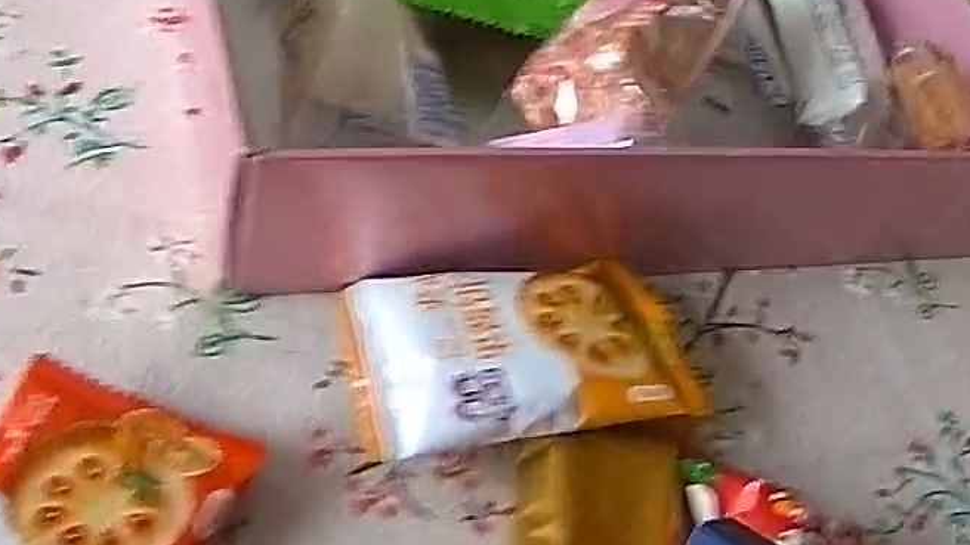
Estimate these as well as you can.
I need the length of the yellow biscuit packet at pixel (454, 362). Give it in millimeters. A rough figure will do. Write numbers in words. Seventy-four millimetres
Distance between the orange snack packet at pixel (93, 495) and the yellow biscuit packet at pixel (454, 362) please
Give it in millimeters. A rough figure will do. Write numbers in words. Seventy-eight millimetres
